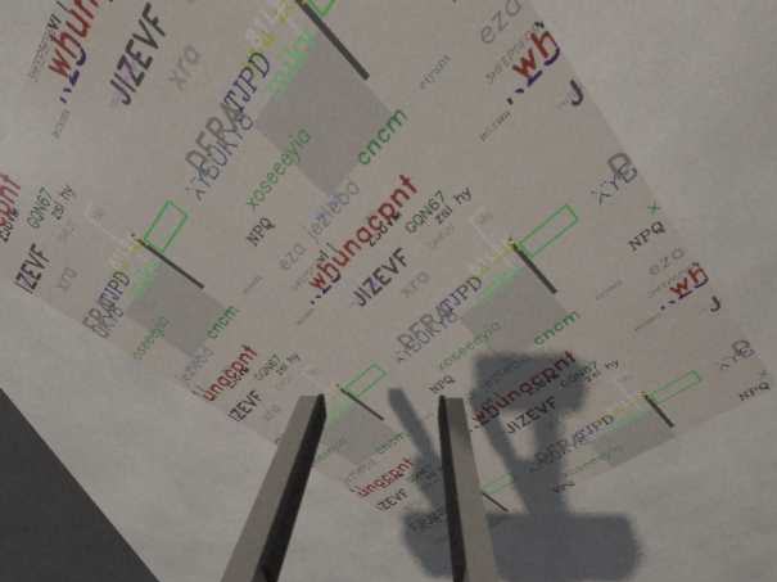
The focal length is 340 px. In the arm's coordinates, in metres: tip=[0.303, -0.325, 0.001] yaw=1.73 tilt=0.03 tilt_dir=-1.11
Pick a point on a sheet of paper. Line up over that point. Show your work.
Sheet of paper: pixel (366, 237)
Going straight down, the gripper lands at: (394, 316)
Error right in the image ~ -0.011 m
Error up in the image ~ 0.035 m
Image right, in the arm's axes = (cos(yaw), sin(yaw)) = (cos(1.73), sin(1.73)) = (-0.159, 0.987)
Image up, in the arm's axes = (-sin(yaw), cos(yaw)) = (-0.987, -0.159)
Move = error right * image right + error up * image up = -0.011 * (-0.159, 0.987) + 0.035 * (-0.987, -0.159) = (-0.033, -0.016) m
Target = tip + move = (0.303, -0.325) + (-0.033, -0.016) = (0.270, -0.341) m
Length of the move = sqrt((-0.033)**2 + (-0.016)**2) = 0.037 m
Lined up to begin with (within 0.02 m)? 0.037 >= 0.02, so no
